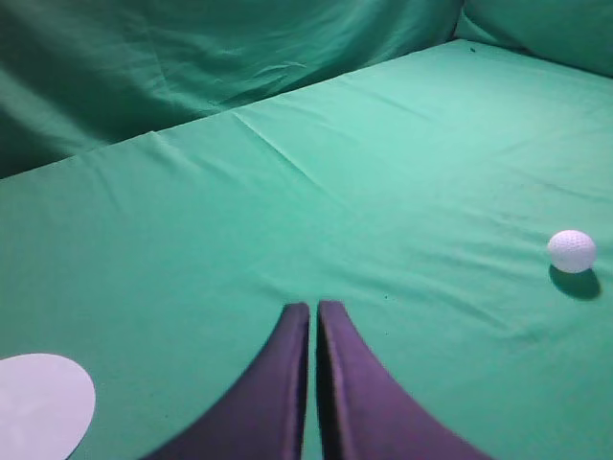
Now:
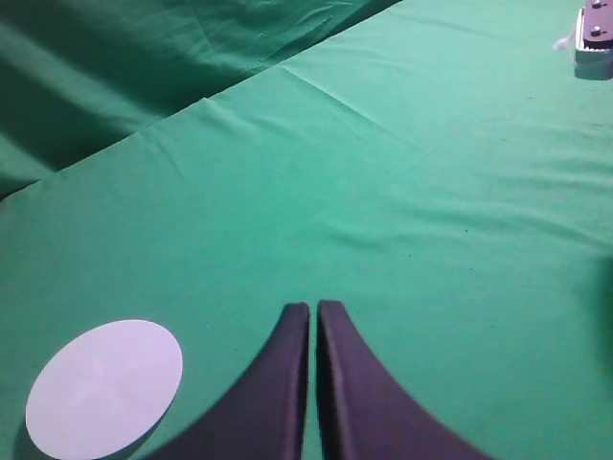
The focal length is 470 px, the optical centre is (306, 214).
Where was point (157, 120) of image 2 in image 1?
[100, 146]
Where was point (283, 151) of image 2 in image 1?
[225, 197]
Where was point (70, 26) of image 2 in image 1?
[24, 43]
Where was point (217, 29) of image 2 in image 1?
[175, 68]
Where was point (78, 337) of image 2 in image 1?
out of view
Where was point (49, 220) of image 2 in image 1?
out of view
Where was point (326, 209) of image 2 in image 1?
[259, 260]
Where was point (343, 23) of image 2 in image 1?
[296, 82]
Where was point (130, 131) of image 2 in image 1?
[70, 153]
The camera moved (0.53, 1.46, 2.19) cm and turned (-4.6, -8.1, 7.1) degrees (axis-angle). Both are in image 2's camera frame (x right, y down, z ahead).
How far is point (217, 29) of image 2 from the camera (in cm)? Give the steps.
Same point in image 1: (175, 68)
Lens distortion: small
With the camera's turn undone = (175, 68) rotated by (4.6, 8.1, -7.1) degrees = (223, 44)
Shift in y = 44 - 29 = 15 px
Pixels from centre = 44 - 214 = -170 px
Depth = (focal length * move down - pixels from centre * move ahead) / shift = (470 * 1.46 - (-170) * 2.19) / 15 = (686.2 - (-372.3)) / 15 = 1058.5 / 15 = 70.6 cm
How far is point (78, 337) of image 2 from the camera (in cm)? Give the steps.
Same point in image 1: out of view, so can't triangulate
Depth ≈ 40.3 cm
